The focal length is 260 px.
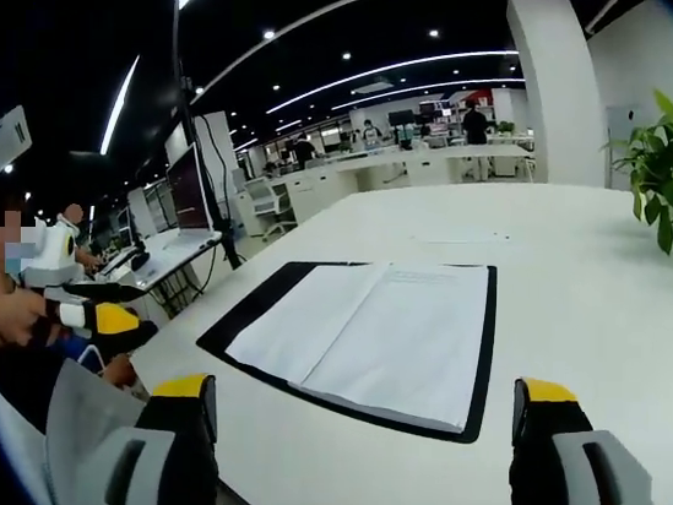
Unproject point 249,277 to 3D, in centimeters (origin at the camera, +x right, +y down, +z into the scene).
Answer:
(-23.0, 6.3, 65.4)

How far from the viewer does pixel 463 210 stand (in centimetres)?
69.3

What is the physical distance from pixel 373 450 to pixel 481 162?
4.85 metres

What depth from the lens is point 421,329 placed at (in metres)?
0.30

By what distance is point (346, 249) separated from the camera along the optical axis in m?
0.64

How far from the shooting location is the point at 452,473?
0.14 metres

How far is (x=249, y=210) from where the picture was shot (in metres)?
3.62

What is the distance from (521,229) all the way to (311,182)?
260.6 cm

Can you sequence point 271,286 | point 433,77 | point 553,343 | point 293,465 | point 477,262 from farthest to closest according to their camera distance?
point 433,77 > point 271,286 > point 477,262 > point 553,343 > point 293,465

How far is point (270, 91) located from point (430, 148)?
3.64 metres

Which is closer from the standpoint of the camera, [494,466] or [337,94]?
[494,466]

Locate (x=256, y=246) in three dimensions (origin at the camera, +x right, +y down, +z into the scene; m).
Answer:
(-1.070, -0.084, 3.369)

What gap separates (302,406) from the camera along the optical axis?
0.26 meters

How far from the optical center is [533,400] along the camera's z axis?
0.06 m

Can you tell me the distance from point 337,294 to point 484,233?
36.2 centimetres

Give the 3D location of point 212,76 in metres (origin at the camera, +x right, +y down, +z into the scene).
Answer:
(-1.944, -2.704, 2.950)

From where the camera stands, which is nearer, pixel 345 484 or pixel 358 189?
pixel 345 484

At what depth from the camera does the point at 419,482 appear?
0.14 metres

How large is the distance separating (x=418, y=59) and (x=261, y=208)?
4015mm

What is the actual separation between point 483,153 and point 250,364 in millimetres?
2478

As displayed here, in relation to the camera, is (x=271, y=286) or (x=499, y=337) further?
(x=271, y=286)

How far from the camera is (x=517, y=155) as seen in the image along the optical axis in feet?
5.71

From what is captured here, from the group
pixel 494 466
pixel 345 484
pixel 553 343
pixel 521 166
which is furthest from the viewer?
pixel 521 166
